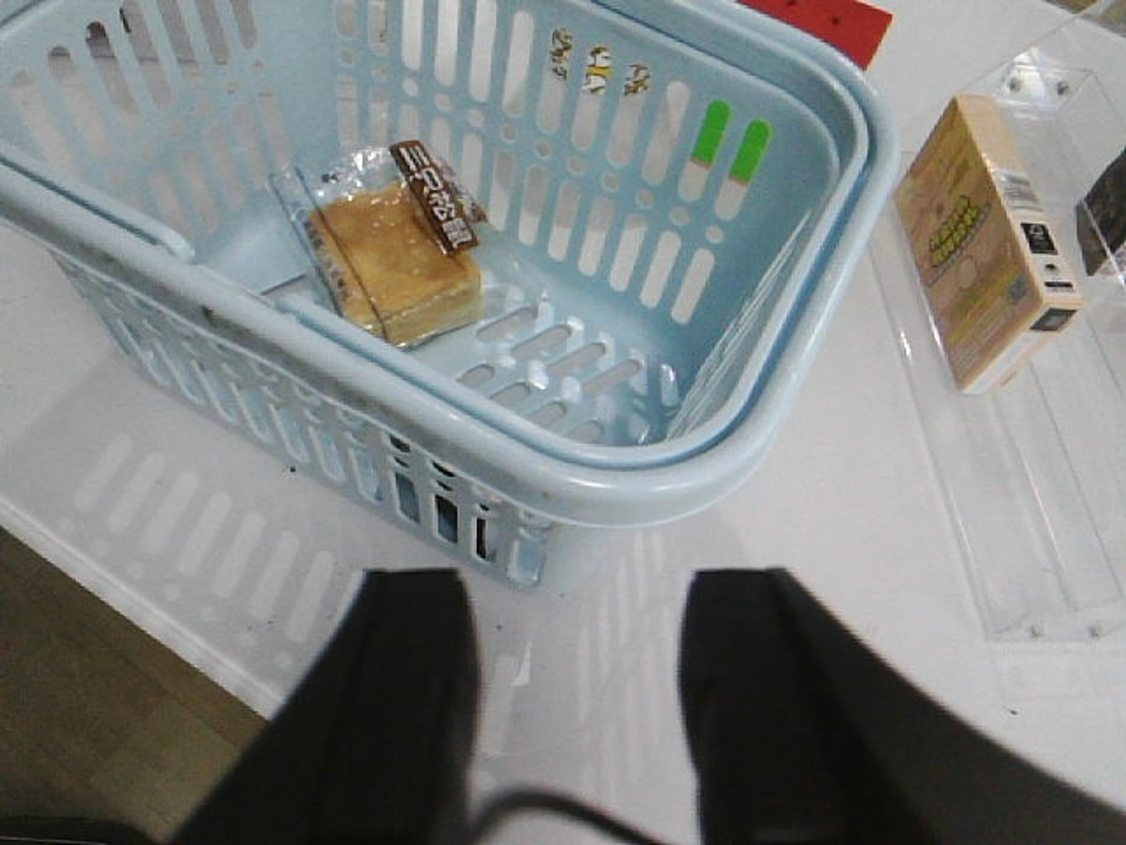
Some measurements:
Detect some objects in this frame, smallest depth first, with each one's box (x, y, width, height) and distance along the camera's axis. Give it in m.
light blue plastic basket: [0, 0, 896, 584]; 0.405 m
brown packaged snack: [308, 181, 174, 164]; 0.426 m
yellow brown carton box: [896, 95, 186, 298]; 0.460 m
clear plastic container: [874, 4, 252, 637]; 0.481 m

